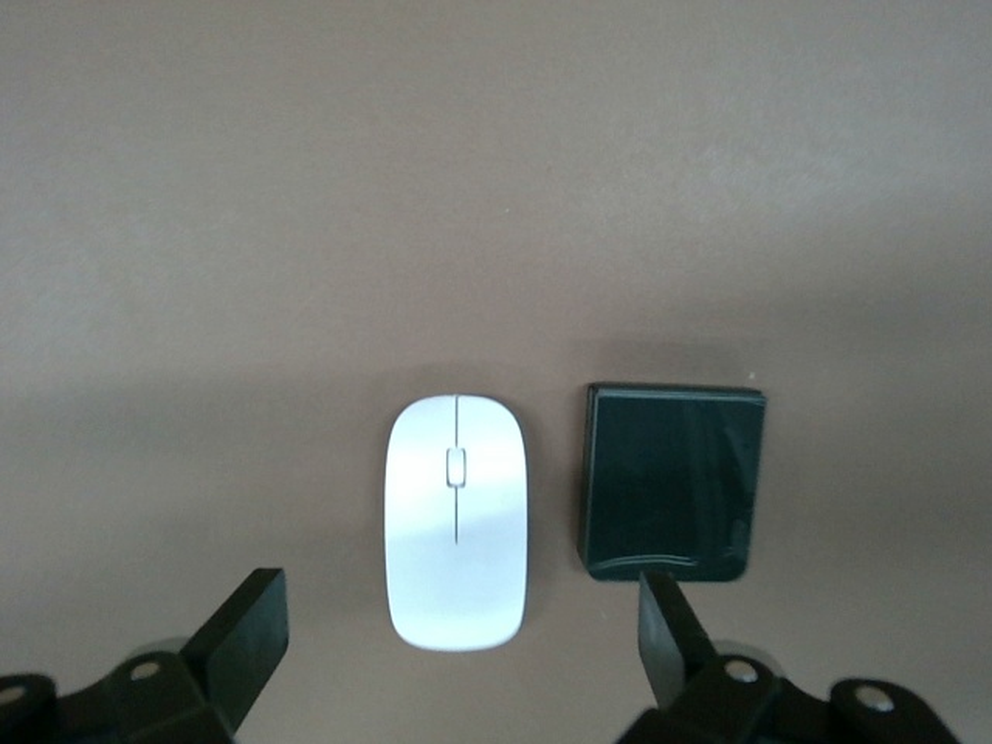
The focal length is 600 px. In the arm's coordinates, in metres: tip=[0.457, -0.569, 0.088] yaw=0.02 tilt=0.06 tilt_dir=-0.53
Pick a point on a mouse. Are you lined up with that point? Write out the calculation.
Mouse: at (456, 458)
Spot straight below the gripper: (465, 518)
Gap right in the image: about -0.003 m
Gap up in the image: about 0.024 m
Image right, in the arm's axes = (cos(yaw), sin(yaw)) = (cos(0.02), sin(0.02)) = (1.000, 0.020)
Image up, in the arm's axes = (-sin(yaw), cos(yaw)) = (-0.020, 1.000)
Move = gap right * image right + gap up * image up = -0.003 * (1.000, 0.020) + 0.024 * (-0.020, 1.000) = (-0.003, 0.024) m
Goal = tip + move = (0.457, -0.569) + (-0.003, 0.024) = (0.454, -0.545) m
Distance to move = sqrt((-0.003)^2 + 0.024^2) = 0.024 m
Lined up (within 0.02 m)? 0.024 >= 0.02, so no
